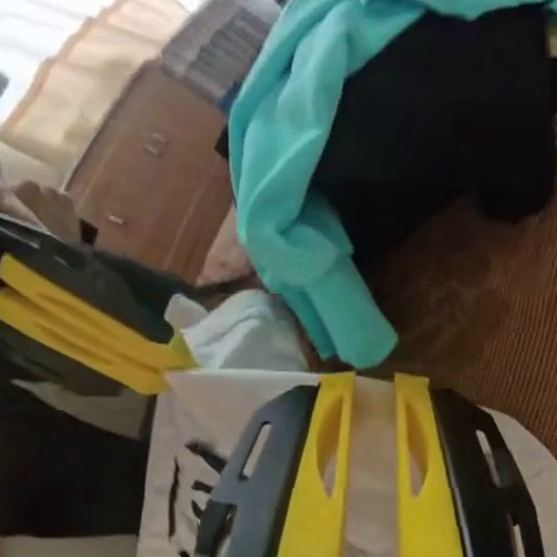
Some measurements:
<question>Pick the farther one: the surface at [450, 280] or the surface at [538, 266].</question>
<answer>The surface at [450, 280].</answer>
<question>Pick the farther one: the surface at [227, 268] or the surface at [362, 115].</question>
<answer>The surface at [227, 268].</answer>
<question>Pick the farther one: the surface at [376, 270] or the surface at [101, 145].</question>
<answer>The surface at [101, 145].</answer>
